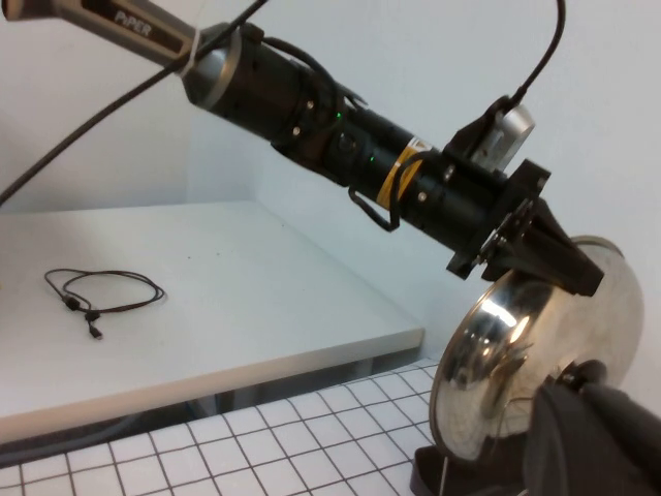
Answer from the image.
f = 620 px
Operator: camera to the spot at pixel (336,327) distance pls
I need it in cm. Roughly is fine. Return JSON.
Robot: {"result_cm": 89}
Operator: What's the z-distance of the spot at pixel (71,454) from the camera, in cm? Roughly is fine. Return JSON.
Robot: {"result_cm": 60}
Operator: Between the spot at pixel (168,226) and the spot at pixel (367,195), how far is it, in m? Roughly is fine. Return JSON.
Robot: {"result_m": 0.78}
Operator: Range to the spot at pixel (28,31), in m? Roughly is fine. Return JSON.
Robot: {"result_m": 1.07}
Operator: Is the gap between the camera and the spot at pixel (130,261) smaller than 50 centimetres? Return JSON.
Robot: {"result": false}
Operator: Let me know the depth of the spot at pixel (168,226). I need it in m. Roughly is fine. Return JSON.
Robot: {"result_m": 1.15}
